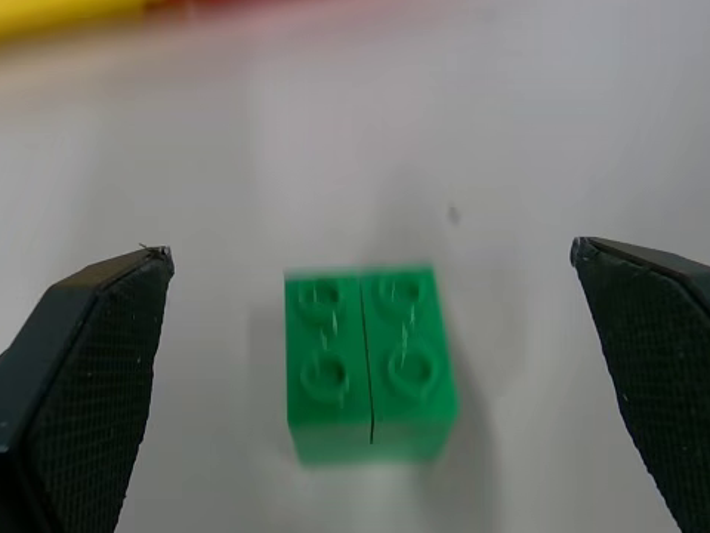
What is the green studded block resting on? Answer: A pale, whitish-grey surface
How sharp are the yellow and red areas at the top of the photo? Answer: They are very blurry and out of focus.
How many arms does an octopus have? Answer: An octopus has eight arms.
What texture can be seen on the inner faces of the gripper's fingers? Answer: They have a fine grid-like texture of small raised squares.
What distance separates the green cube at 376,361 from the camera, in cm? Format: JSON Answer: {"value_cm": 12.4}
